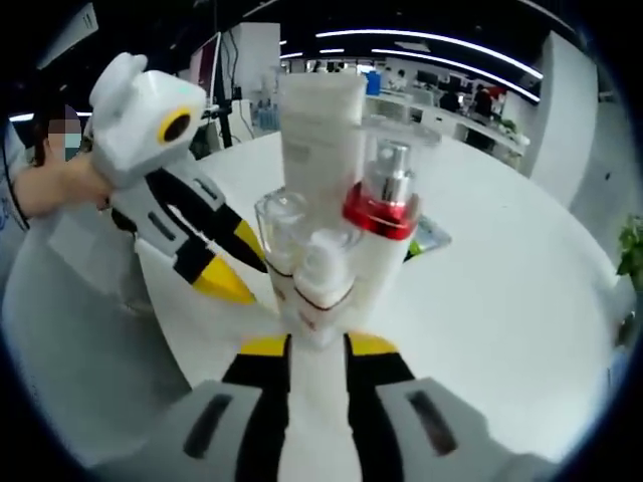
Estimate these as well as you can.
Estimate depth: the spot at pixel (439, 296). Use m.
0.200 meters
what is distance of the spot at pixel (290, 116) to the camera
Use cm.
10.5 centimeters
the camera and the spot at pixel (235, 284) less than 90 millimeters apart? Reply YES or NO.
NO
